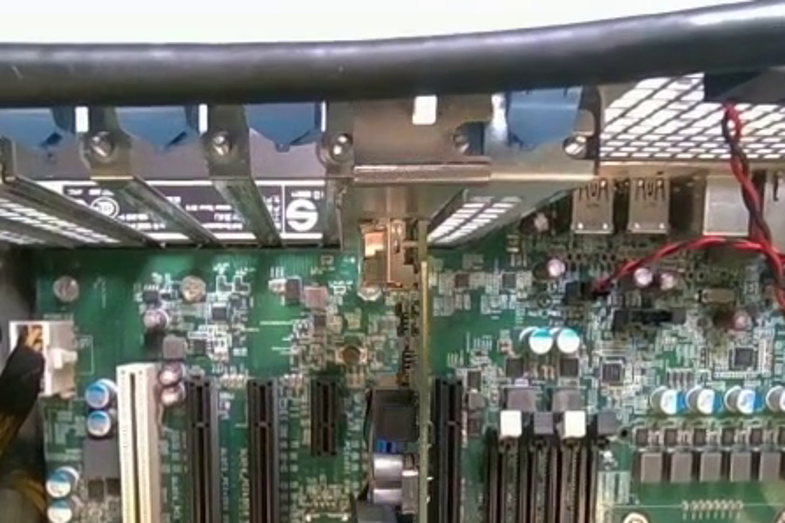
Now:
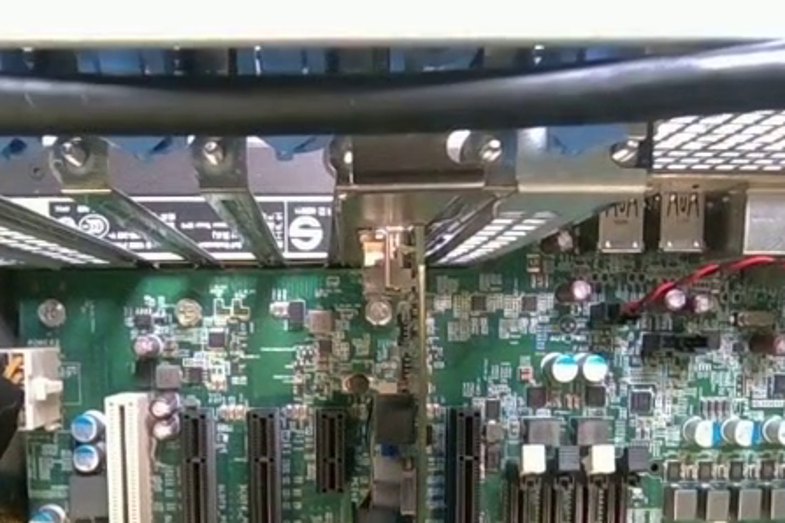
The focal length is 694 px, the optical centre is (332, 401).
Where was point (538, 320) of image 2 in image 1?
[517, 296]
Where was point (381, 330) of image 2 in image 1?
[372, 305]
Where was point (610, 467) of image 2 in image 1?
[581, 432]
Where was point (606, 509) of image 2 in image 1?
[579, 471]
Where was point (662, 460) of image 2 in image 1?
[631, 427]
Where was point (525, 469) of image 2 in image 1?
[503, 433]
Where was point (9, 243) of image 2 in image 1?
[33, 223]
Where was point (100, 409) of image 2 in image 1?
[112, 378]
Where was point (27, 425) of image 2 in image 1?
[46, 391]
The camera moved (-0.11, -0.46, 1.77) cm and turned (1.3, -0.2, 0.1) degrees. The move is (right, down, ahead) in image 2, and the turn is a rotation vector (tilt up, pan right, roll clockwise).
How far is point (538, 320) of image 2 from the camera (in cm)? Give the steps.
Match in image 1: (517, 296)
Lens distortion: small
Corrected for the turn = (517, 296) rotated by (-1.3, 0.2, -0.1) degrees = (519, 312)
Disparity in x = 519 - 538 = -19 px
Pixels from centre = 519 - 332 = 187 px
Depth = (focal length * move right - pixels from centre * move ahead) / disparity = (694 * (-0.11) - 187 * 1.77) / (-19) = (-76.34 - 330.99) / (-19) = -407.33 / (-19) = 21.4 cm
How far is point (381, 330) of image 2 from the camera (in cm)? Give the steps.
Match in image 1: (372, 305)
Lens distortion: small
Corrected for the turn = (372, 305) rotated by (-1.3, 0.2, -0.1) degrees = (374, 321)
Disparity in y = 321 - 330 = -9 px, too small to triangulate
Estimated depth ~ 21.5 cm
